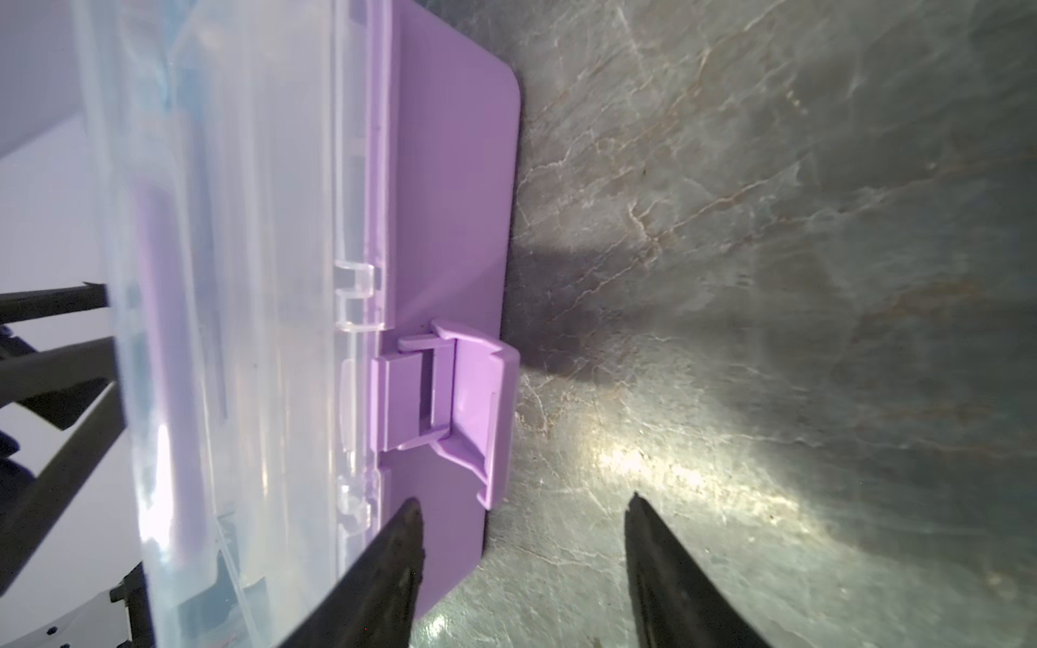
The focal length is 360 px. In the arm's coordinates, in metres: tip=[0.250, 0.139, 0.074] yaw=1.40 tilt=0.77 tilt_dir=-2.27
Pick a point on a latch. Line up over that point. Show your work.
Latch: pixel (448, 404)
Where the gripper would land: (626, 442)
Offset right in the picture ≈ -0.040 m
Offset up in the picture ≈ 0.019 m
Picture right, in the arm's axes = (cos(yaw), sin(yaw)) = (cos(1.40), sin(1.40)) = (0.170, 0.985)
Picture up, in the arm's axes = (-sin(yaw), cos(yaw)) = (-0.985, 0.170)
Move = offset right · picture right + offset up · picture up = -0.040 · (0.170, 0.985) + 0.019 · (-0.985, 0.170) = (-0.026, -0.036) m
New position = tip + move = (0.250, 0.139) + (-0.026, -0.036) = (0.224, 0.103) m
Length of the move = √((-0.026)² + (-0.036)²) = 0.044 m
Lined up before moving (within 0.02 m)? 0.044 ≥ 0.02, so no
